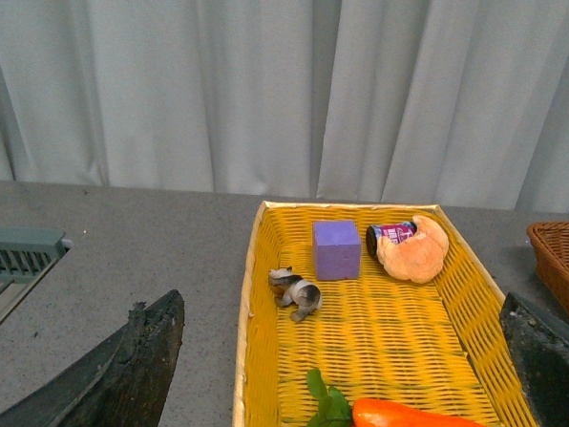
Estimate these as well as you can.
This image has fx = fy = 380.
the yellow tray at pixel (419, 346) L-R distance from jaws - Right: 5 inches.
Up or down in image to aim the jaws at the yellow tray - Down.
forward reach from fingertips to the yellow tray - 9 inches.
